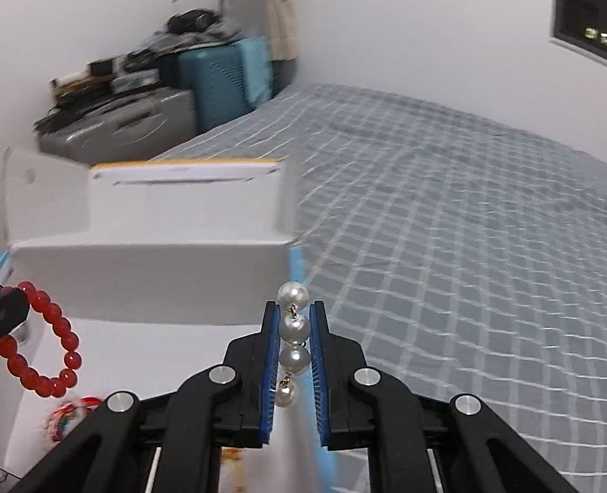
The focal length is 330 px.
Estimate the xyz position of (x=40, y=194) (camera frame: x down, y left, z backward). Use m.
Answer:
(-0.065, 0.352, -0.328)

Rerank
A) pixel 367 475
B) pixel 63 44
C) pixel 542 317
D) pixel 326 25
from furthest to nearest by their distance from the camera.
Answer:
pixel 326 25
pixel 63 44
pixel 542 317
pixel 367 475

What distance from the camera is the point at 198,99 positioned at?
2.940 feet

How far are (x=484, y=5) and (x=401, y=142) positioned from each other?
61.1 centimetres

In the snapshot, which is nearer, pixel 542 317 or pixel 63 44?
pixel 542 317

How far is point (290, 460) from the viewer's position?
0.251 m

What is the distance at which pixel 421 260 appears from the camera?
0.485 metres

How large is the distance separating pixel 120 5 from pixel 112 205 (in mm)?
770

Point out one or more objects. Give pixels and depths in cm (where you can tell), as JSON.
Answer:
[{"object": "pearl strand", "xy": [293, 343]}, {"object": "grey checked cover", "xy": [475, 232], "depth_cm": 56.7}, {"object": "red bracelet", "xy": [45, 343]}]

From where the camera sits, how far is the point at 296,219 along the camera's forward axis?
0.315 m

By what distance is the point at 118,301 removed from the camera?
1.075ft

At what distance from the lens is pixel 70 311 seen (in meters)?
0.333

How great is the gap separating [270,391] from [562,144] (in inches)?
48.43

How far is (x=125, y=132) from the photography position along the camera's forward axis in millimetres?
705

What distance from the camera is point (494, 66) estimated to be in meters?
0.846

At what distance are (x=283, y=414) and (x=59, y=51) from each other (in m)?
1.036

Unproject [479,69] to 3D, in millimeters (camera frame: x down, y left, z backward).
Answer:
(-596, -605, -880)

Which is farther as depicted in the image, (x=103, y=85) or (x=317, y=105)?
(x=317, y=105)
